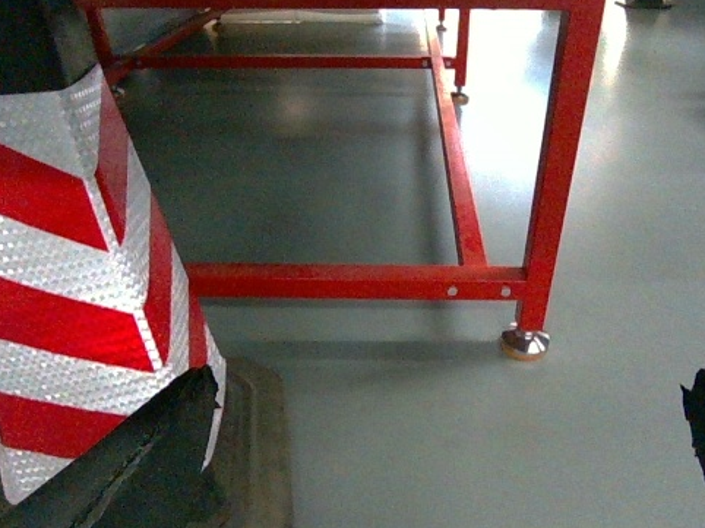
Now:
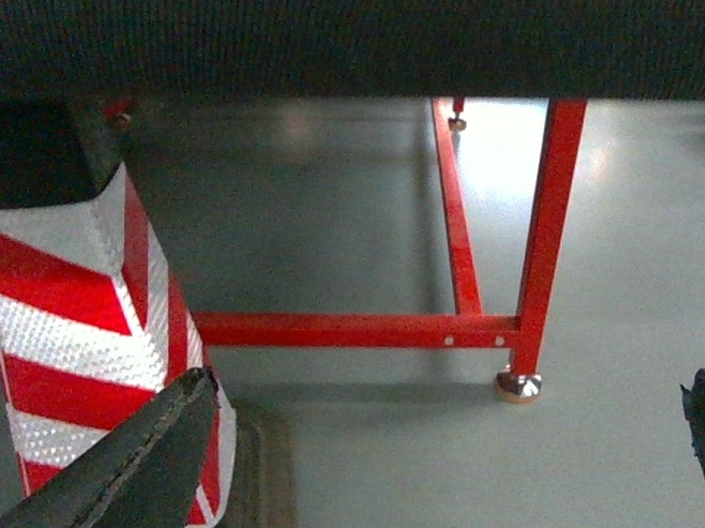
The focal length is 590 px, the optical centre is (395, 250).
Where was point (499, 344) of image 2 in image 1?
[505, 295]
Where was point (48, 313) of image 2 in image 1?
[14, 221]
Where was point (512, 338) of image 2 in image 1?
[519, 289]
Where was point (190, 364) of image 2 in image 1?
[175, 298]
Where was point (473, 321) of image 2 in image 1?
[477, 271]
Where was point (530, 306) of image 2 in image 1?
[537, 257]
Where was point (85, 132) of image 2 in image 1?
[54, 15]
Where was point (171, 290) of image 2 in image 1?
[154, 213]
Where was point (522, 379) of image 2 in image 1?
[529, 336]
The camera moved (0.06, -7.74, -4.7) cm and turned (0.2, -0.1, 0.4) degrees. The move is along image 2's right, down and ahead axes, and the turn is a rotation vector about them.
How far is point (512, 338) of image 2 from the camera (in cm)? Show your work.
Same point in image 1: (519, 289)
Lens distortion: small
Corrected for the turn = (519, 289) rotated by (-0.2, 0.1, -0.4) degrees = (520, 290)
Disparity in y = 290 - 338 = -48 px
Pixels from centre = 290 - 250 = 40 px
Depth = (focal length * move down - pixels from centre * move ahead) / disparity = (590 * (-7.74) - 40 * (-4.7)) / (-48) = (-4566.6 - (-188)) / (-48) = -4378.6 / (-48) = 91.2 cm
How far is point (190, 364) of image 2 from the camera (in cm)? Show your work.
Same point in image 1: (175, 298)
Lens distortion: small
Corrected for the turn = (175, 298) rotated by (-0.2, 0.1, -0.4) degrees = (176, 302)
Disparity in y = 302 - 364 = -62 px
Pixels from centre = 302 - 250 = 52 px
Depth = (focal length * move down - pixels from centre * move ahead) / disparity = (590 * (-7.74) - 52 * (-4.7)) / (-62) = (-4566.6 - (-244.4)) / (-62) = -4322.2 / (-62) = 69.7 cm
